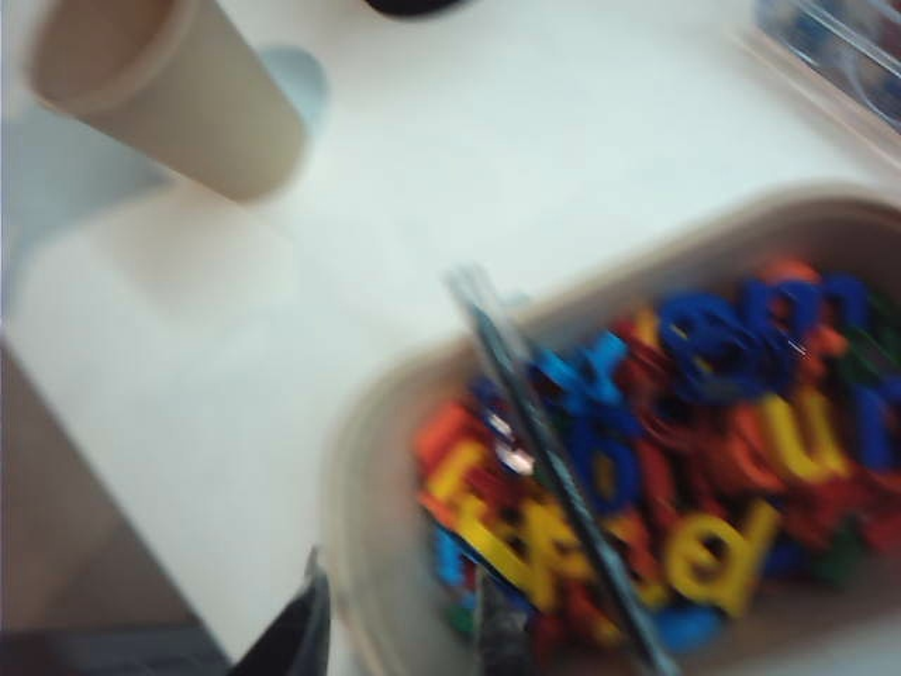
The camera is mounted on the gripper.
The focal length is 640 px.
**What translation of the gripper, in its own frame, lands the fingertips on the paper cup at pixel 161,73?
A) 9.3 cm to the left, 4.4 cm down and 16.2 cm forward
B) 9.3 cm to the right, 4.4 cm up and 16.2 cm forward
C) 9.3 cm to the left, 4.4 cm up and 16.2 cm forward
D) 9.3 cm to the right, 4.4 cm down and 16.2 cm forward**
C

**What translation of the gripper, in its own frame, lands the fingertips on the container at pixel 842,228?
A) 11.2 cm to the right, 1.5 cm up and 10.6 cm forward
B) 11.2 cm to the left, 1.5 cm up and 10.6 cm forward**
A

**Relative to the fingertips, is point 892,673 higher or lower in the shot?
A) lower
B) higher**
A

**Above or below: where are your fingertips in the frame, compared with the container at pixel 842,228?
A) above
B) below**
B

